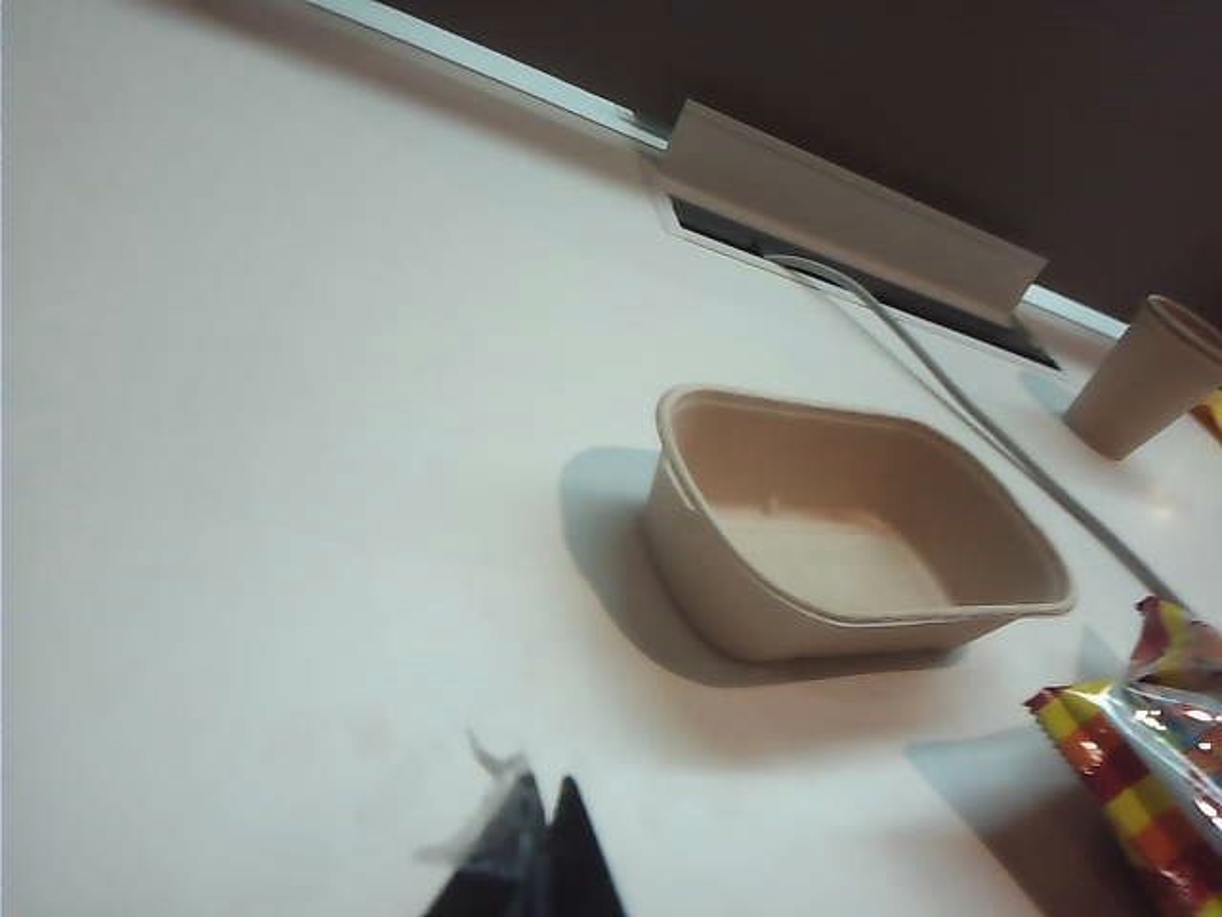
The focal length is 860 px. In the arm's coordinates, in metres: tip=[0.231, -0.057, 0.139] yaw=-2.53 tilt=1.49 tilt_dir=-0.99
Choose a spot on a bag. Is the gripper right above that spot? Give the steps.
Bag: pixel (1146, 784)
Spot straight below the gripper: below the image
Offset right in the image: about 0.214 m
Offset up in the image: about 0.113 m
Image right, in the arm's axes = (cos(yaw), sin(yaw)) = (cos(-2.53), sin(-2.53)) = (-0.819, -0.574)
Image up, in the arm's axes = (-sin(yaw), cos(yaw)) = (0.574, -0.819)
Move = offset right * image right + offset up * image up = 0.214 * (-0.819, -0.574) + 0.113 * (0.574, -0.819) = (-0.110, -0.215) m
Goal = tip + move = (0.231, -0.057) + (-0.110, -0.215) = (0.121, -0.272) m
Length of the move = sqrt((-0.110)^2 + (-0.215)^2) = 0.242 m
Lined up (within 0.02 m)? 0.242 >= 0.02, so no
